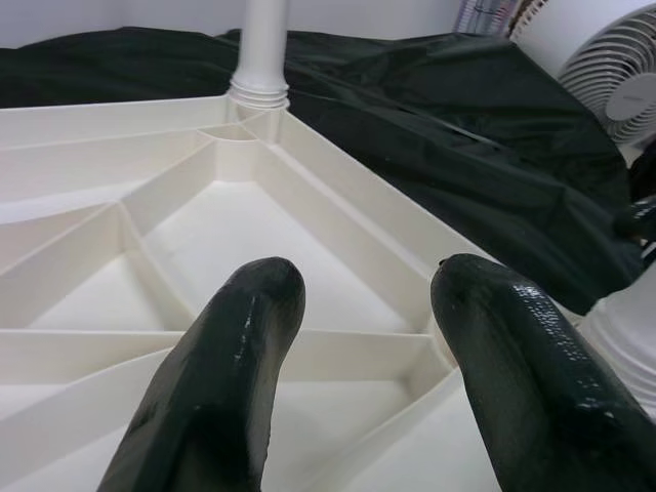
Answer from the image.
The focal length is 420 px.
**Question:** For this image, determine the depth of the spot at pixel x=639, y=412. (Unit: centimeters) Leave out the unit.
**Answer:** 5.7

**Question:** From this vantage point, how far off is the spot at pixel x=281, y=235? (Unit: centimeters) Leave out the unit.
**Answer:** 29.1

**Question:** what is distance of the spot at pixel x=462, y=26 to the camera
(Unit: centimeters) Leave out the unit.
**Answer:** 85.1

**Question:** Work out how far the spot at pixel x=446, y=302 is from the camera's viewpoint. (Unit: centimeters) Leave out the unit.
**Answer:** 9.4

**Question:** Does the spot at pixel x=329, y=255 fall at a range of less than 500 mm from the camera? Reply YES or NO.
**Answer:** YES.

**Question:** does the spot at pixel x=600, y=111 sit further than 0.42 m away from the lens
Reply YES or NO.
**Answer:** YES.

